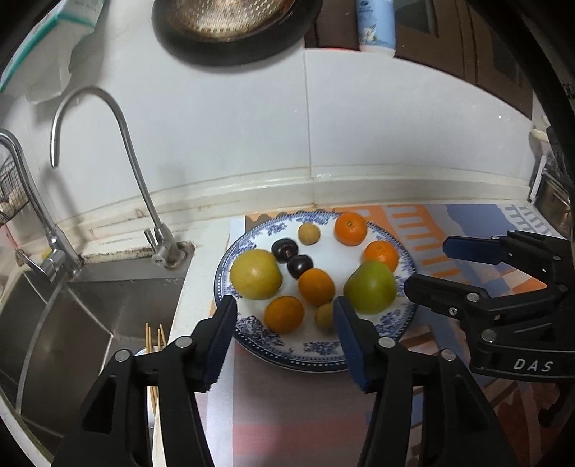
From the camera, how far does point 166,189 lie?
0.327 metres

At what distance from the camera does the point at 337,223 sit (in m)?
0.260

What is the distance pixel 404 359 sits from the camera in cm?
6.4

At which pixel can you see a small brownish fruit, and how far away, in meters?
(324, 316), 0.177 meters

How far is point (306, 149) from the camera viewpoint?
308 mm

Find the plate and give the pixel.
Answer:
(313, 354)

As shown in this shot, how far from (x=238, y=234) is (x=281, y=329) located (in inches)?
6.73

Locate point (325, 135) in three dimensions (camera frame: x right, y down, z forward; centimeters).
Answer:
(5.9, -16.0, 29.5)

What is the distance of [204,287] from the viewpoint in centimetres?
24.1

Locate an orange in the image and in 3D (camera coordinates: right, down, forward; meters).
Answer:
(284, 313), at (0.000, 0.057, 0.175)

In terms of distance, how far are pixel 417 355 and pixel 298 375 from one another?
11.5 centimetres

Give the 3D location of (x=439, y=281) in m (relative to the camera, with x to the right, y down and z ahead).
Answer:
(0.087, 0.021, 0.100)

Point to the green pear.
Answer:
(370, 286)

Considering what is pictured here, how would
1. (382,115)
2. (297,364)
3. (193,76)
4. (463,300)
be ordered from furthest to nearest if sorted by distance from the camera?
(382,115) → (193,76) → (297,364) → (463,300)

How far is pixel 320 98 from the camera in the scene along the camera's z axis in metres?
0.258

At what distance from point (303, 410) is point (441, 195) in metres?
0.426

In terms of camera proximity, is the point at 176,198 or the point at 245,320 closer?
the point at 245,320

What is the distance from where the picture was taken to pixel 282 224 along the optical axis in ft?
0.987

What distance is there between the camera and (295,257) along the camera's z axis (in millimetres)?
228

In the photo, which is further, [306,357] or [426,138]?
[426,138]

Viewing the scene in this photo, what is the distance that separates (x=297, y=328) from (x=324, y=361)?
41 millimetres
